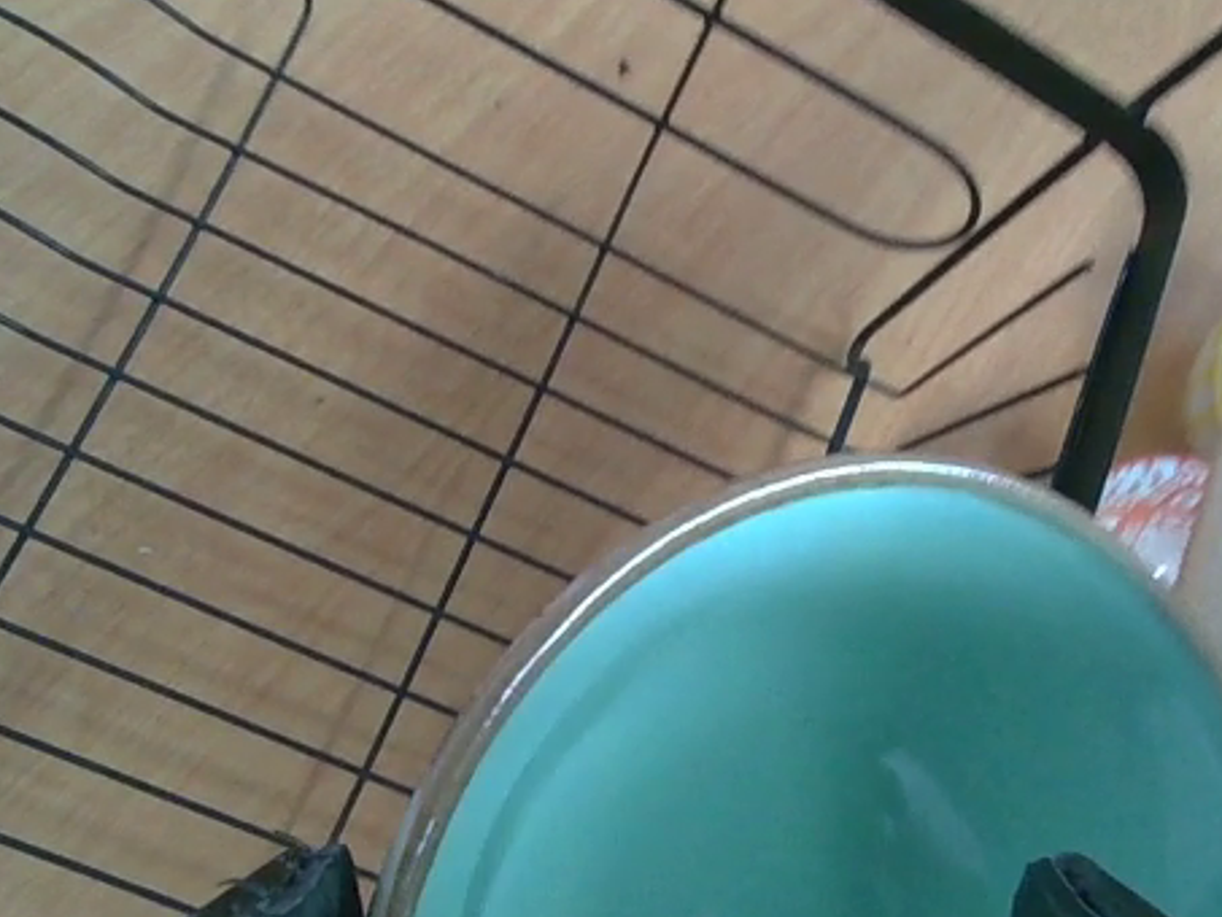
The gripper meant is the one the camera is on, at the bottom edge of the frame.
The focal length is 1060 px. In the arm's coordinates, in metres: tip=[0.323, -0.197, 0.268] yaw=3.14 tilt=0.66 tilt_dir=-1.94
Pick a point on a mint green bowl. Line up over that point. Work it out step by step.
Mint green bowl: pixel (718, 840)
Going straight down, the gripper lands at: (594, 843)
Gap right in the picture ≈ 0.018 m
Gap up in the picture ≈ -0.001 m
Picture right, in the arm's axes = (cos(yaw), sin(yaw)) = (cos(3.14), sin(3.14)) = (-1.000, 0.002)
Picture up, in the arm's axes = (-sin(yaw), cos(yaw)) = (-0.002, -1.000)
Move = gap right × picture right + gap up × picture up = 0.018 × (-1.000, 0.002) + (-0.001) × (-0.002, -1.000) = (-0.018, 0.001) m
New position = tip + move = (0.323, -0.197) + (-0.018, 0.001) = (0.305, -0.196) m
Length of the move = √((-0.018)² + 0.001²) = 0.018 m
Already lined up (within 0.02 m)? 0.018 < 0.02, so yes
